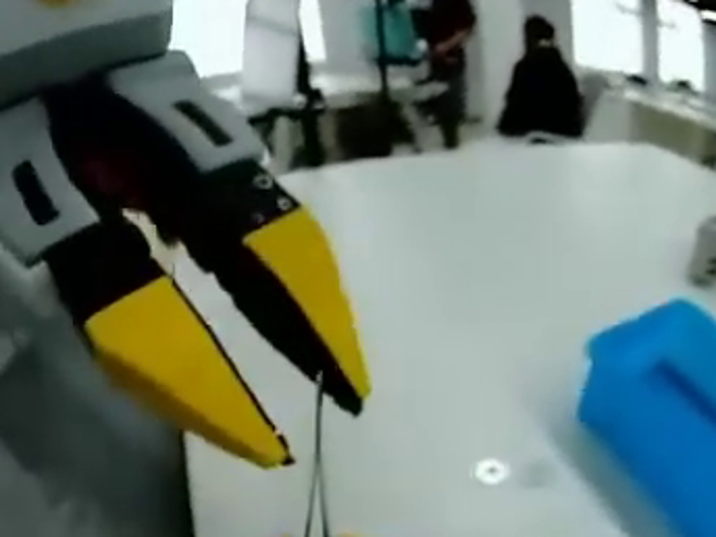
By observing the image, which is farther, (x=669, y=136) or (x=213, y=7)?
(x=213, y=7)

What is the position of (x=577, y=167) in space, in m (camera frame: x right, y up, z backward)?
(0.401, 0.192, -0.724)

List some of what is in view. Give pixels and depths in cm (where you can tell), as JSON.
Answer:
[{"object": "blue rectangular plastic container", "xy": [706, 440]}, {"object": "white desk", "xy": [515, 315], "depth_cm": 34.3}, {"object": "thin steel tweezers", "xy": [317, 481]}]

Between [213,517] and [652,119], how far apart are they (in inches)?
139.02

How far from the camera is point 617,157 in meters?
0.815

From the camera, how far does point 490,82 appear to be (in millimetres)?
3978

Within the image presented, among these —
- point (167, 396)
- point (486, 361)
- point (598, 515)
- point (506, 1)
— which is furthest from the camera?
point (506, 1)

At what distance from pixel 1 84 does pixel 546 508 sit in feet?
0.940

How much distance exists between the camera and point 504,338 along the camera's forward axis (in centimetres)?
31.8

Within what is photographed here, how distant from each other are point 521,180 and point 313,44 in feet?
13.105

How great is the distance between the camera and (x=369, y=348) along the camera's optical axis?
0.317 metres

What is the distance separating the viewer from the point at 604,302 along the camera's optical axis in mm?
351

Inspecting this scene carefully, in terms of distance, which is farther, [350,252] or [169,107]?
[350,252]

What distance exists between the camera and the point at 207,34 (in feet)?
11.834

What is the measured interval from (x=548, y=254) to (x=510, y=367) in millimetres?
188

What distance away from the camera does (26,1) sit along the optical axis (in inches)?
3.00

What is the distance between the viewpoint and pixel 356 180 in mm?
679

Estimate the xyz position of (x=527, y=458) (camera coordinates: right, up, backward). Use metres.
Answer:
(0.099, -0.104, -0.221)
